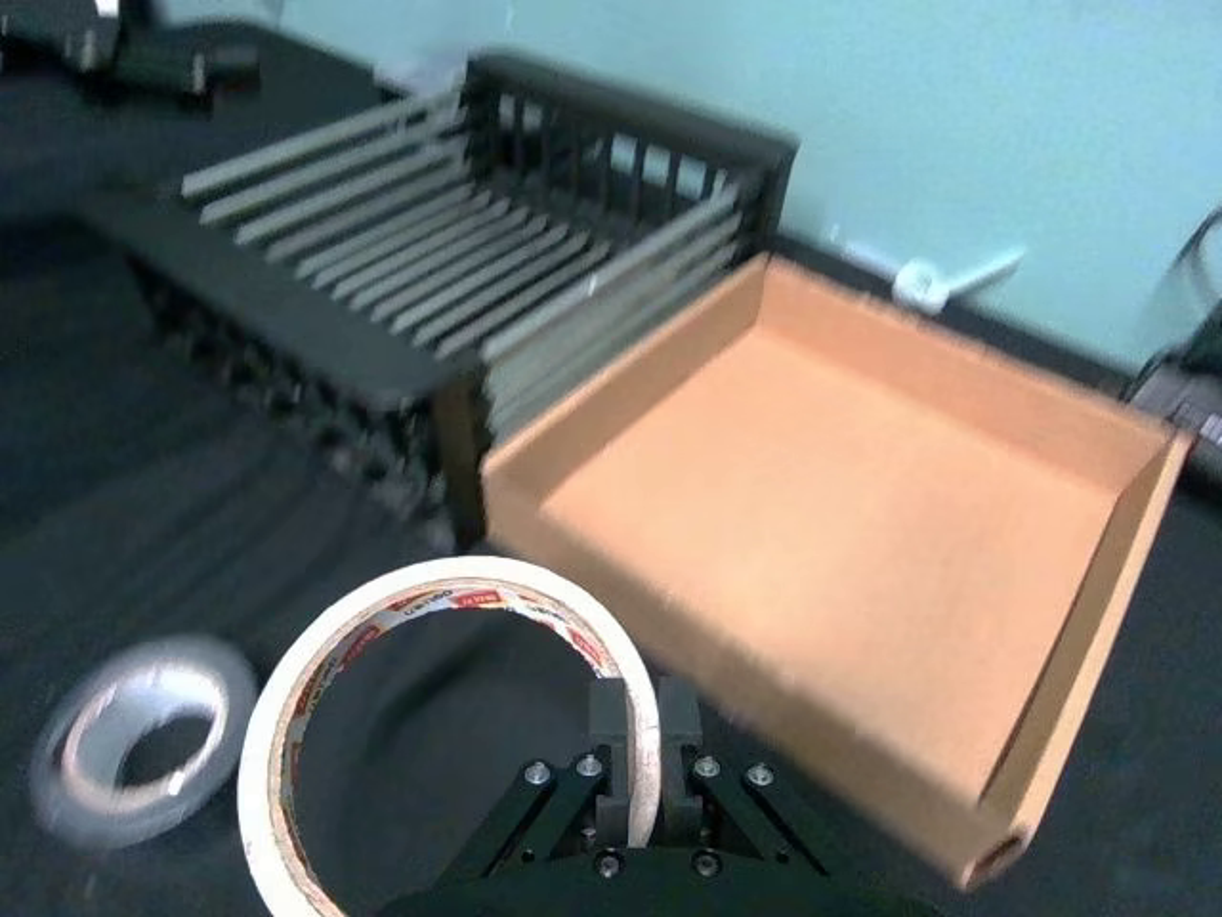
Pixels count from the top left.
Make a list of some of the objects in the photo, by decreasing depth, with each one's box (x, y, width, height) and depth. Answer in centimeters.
1. white plastic object: [374, 50, 94, 47], 53.7 cm
2. white plastic object: [840, 243, 185, 70], 43.1 cm
3. black dish rack: [80, 53, 716, 491], 40.8 cm
4. black electronic device: [0, 0, 258, 101], 32.5 cm
5. cardboard box: [483, 258, 705, 630], 30.0 cm
6. gray tape roll: [31, 636, 225, 212], 21.5 cm

